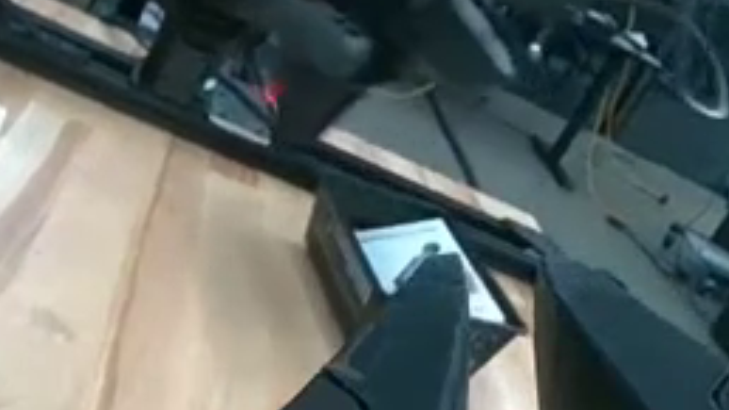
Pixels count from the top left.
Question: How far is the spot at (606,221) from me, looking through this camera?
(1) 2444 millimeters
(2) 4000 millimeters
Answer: 2

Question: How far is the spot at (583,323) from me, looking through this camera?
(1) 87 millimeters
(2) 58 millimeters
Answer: 1

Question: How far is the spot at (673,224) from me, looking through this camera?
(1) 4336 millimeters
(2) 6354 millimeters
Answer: 1

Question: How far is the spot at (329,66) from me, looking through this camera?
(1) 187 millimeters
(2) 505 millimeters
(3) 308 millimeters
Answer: 2

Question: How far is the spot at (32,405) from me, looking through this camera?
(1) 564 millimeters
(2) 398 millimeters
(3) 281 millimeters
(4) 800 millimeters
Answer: 2

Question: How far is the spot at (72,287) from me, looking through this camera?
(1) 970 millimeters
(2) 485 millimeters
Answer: 2

